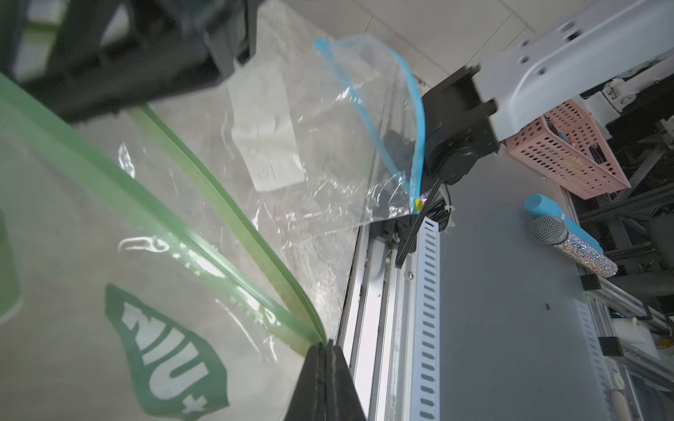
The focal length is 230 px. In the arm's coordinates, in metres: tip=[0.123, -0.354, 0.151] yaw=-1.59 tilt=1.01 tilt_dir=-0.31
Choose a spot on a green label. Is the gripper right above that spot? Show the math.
Green label: at (179, 373)
Spot straight below the gripper: (264, 351)
Error right in the picture ≈ -0.064 m
Error up in the picture ≈ -0.013 m
Picture right, in the arm's axes = (cos(yaw), sin(yaw)) = (cos(-1.59), sin(-1.59)) = (-0.019, -1.000)
Picture up, in the arm's axes = (-sin(yaw), cos(yaw)) = (1.000, -0.019)
Move = error right * picture right + error up * picture up = -0.064 * (-0.019, -1.000) + (-0.013) * (1.000, -0.019) = (-0.012, 0.064) m
New position = tip + move = (0.123, -0.354) + (-0.012, 0.064) = (0.111, -0.290) m
Distance to move = sqrt((-0.012)^2 + 0.064^2) = 0.065 m
Lined up (within 0.02 m)? 0.065 >= 0.02, so no
